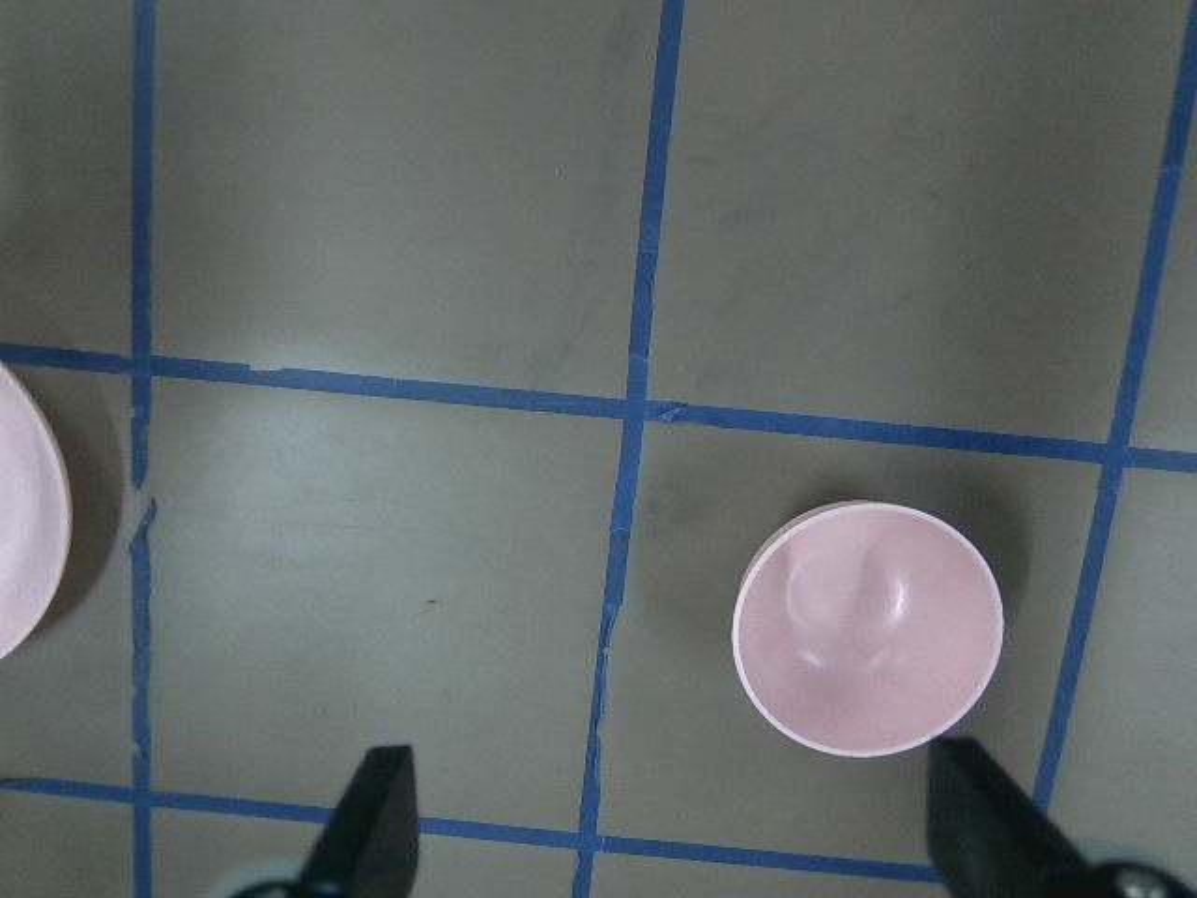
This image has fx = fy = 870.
The estimated width of the small pink bowl at (866, 631) is 4.7 inches.
From the small pink bowl at (866, 631) to the wide pink plate at (34, 496) it is 16.8 inches.
